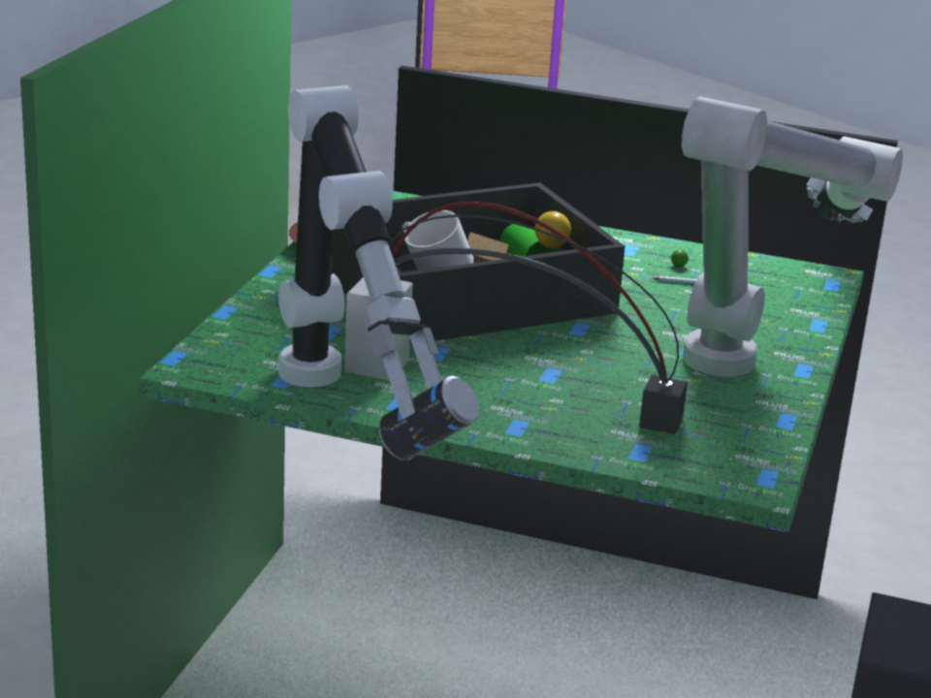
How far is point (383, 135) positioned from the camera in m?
6.183

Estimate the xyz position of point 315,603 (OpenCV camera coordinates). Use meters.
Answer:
(-0.306, 0.520, 3.555)

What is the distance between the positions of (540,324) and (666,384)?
1.201ft

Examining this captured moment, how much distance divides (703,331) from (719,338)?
3.0cm

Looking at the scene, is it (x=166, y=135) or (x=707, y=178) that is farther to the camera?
(x=166, y=135)

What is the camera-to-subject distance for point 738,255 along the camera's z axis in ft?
8.436

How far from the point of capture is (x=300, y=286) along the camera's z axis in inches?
98.92

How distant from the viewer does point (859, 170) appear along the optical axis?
2.730m

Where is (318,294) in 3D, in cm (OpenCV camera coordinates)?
(-21.2, -7.9, 251.5)

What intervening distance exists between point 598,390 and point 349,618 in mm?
1110

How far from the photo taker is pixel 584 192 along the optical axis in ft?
11.359

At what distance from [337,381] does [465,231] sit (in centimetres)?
53.1

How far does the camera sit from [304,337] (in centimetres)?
254.7

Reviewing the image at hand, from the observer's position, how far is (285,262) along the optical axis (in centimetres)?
297.8

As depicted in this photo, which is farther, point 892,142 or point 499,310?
point 892,142

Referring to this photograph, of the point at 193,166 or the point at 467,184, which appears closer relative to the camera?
the point at 193,166

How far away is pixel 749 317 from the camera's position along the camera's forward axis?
8.654 ft
